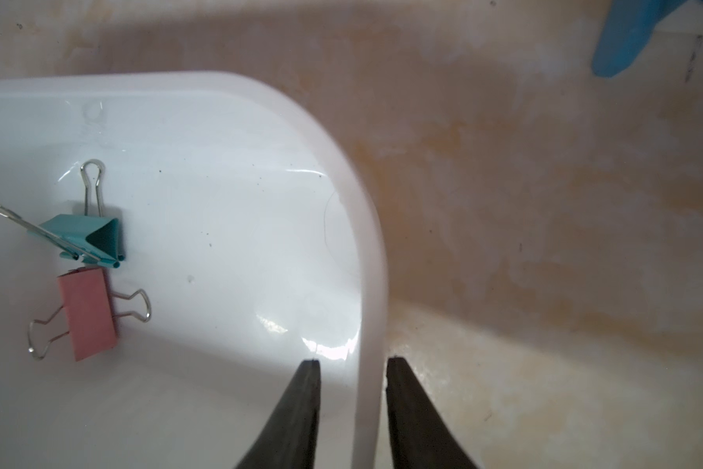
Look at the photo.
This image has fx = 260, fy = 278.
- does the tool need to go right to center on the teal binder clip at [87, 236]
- no
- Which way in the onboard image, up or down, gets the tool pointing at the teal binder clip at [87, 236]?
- Looks like up.
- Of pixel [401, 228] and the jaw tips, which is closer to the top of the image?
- Pixel [401, 228] is nearer the top of the image than the jaw tips.
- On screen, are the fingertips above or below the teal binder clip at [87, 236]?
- In the frame, the fingertips are below the teal binder clip at [87, 236].
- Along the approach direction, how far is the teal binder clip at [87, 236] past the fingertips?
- Estimated 7.7 centimetres.
